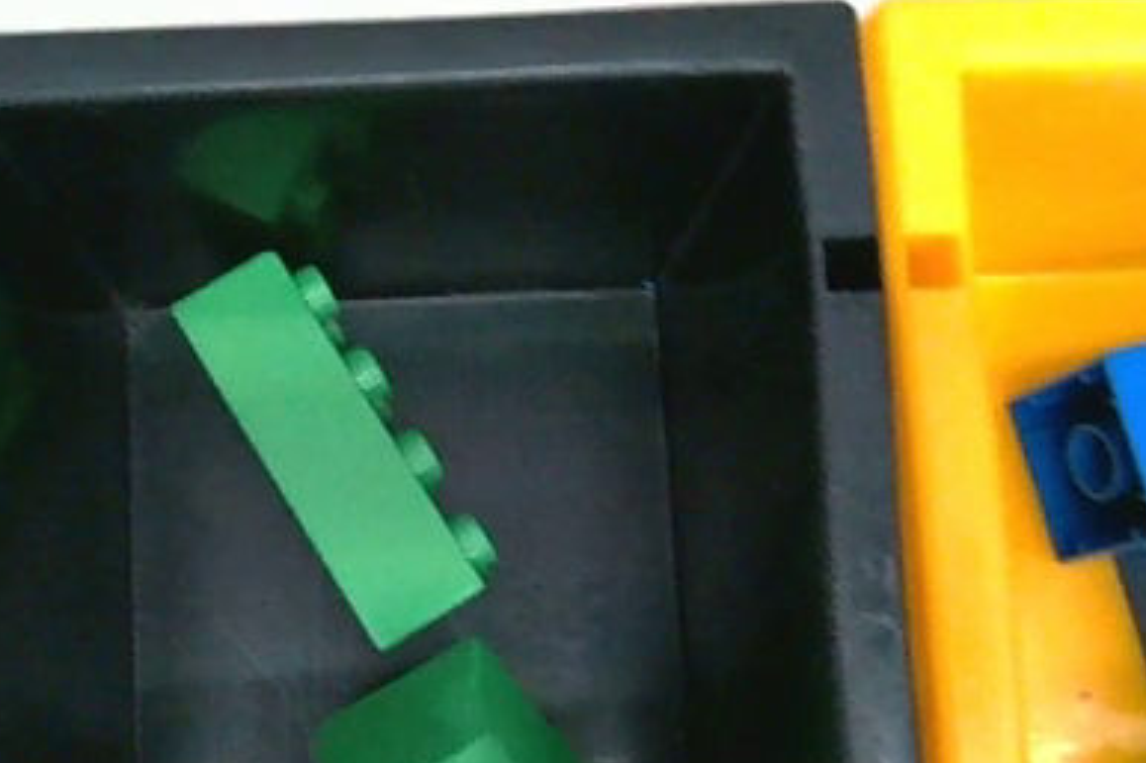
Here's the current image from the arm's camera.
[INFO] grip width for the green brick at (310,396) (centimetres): 2
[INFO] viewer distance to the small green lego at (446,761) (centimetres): 16
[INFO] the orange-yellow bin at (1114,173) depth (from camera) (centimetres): 17
